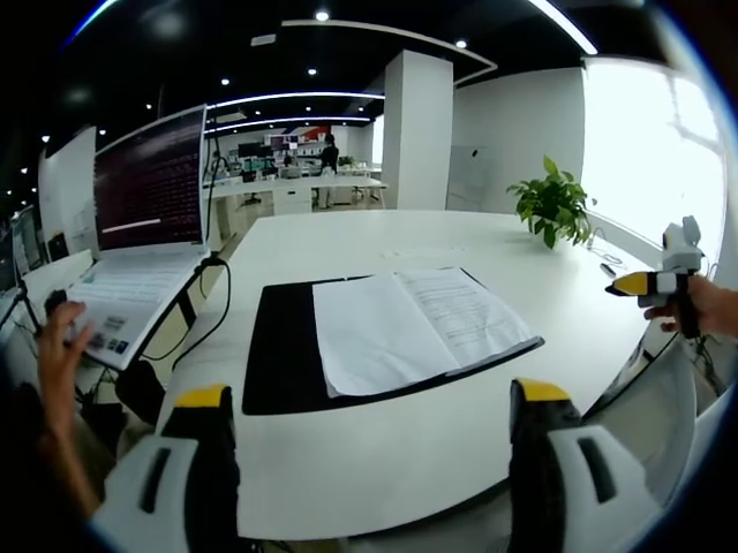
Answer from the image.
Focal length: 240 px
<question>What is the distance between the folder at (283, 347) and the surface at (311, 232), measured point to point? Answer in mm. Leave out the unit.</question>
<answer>583</answer>
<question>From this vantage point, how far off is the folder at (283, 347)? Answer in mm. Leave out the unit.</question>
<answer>345</answer>
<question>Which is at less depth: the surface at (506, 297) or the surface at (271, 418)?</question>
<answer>surface at (271, 418)</answer>
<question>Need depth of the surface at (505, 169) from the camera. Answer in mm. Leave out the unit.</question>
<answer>2574</answer>
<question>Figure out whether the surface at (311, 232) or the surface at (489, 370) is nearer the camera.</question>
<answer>surface at (489, 370)</answer>
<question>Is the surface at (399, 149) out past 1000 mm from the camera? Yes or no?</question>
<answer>Yes</answer>
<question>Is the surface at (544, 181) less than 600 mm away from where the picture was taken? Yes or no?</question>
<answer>No</answer>
